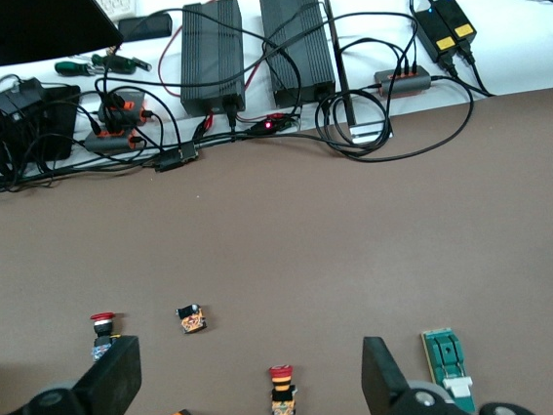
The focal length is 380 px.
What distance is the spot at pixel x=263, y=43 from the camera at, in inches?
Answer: ~30 in
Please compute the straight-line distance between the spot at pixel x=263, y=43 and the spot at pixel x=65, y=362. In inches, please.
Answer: ~28 in
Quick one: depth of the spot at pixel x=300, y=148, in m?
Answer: ~0.73 m
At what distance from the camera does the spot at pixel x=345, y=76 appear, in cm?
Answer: ~77 cm
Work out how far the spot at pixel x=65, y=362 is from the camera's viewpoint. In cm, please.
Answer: ~65 cm
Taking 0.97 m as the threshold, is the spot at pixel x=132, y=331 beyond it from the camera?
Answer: No
